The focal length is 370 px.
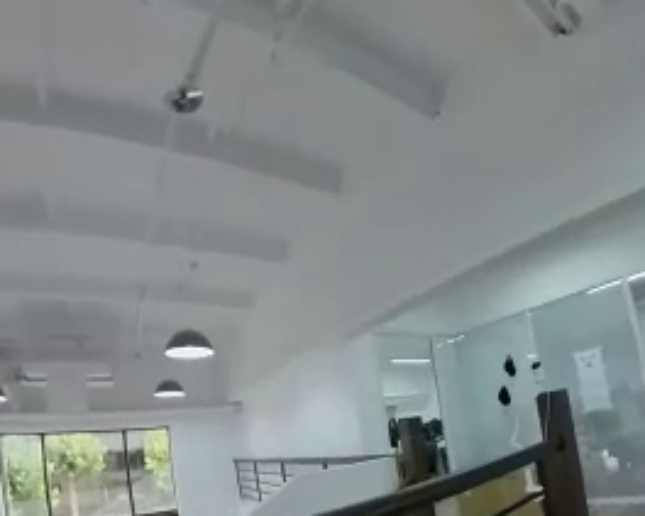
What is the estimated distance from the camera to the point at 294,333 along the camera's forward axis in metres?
4.84

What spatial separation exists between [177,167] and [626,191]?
3898 millimetres

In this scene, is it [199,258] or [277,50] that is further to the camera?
[199,258]

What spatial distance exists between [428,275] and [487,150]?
1010 millimetres

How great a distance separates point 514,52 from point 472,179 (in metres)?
1.09

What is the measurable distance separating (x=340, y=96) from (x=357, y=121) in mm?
318

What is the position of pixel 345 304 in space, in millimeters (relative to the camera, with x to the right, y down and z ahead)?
(217, 456, 3805)

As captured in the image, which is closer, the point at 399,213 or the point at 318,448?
the point at 399,213

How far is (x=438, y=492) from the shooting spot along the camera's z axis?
1.09 m

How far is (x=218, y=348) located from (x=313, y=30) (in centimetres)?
607.9

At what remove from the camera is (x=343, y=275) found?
13.021 ft

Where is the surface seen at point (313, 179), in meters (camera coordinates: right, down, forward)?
(-0.106, -0.815, 4.163)

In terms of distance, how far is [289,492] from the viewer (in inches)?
91.27

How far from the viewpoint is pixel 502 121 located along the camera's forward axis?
241.1 centimetres

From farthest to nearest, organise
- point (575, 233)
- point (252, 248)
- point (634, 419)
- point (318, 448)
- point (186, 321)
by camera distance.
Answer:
point (186, 321), point (252, 248), point (318, 448), point (634, 419), point (575, 233)

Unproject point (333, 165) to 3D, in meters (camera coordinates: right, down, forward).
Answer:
(0.086, -0.958, 4.064)

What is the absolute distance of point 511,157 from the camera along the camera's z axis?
2243 millimetres

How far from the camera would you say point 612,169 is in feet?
5.15

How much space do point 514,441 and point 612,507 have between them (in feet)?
4.91

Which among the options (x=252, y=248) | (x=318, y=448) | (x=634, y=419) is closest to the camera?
(x=634, y=419)

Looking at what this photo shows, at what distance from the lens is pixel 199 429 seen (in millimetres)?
7370

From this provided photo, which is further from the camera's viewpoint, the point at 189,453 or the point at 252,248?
the point at 189,453

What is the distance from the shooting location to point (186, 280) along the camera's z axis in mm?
5899
